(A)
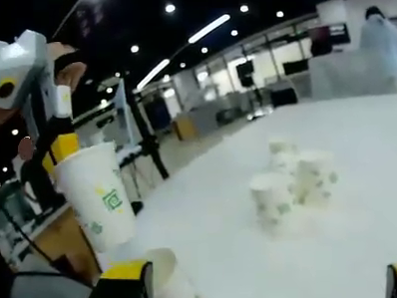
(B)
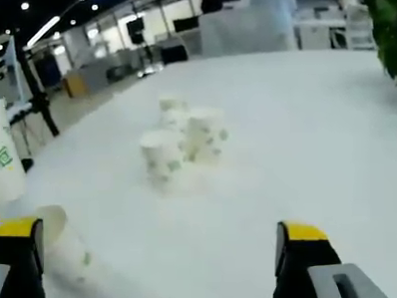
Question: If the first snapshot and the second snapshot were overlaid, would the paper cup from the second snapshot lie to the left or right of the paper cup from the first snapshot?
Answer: Left.

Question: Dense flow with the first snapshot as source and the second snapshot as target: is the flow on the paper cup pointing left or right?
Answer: Left.

